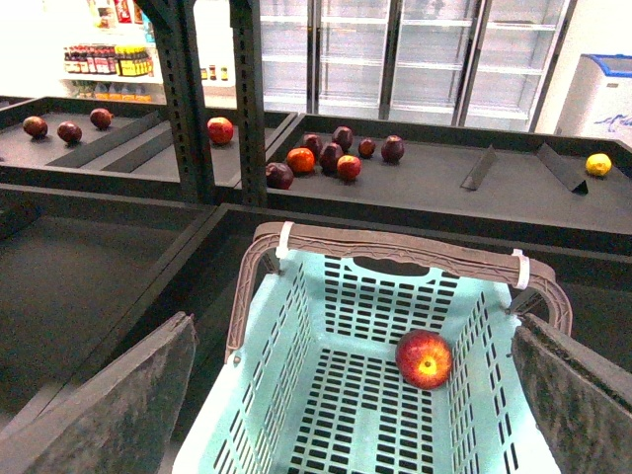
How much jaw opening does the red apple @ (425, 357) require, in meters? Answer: 0.076
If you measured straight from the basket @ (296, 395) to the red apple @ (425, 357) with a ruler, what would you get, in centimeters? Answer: 18.3
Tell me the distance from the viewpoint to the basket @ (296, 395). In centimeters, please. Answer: 54.1
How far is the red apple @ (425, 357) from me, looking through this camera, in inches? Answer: 21.0
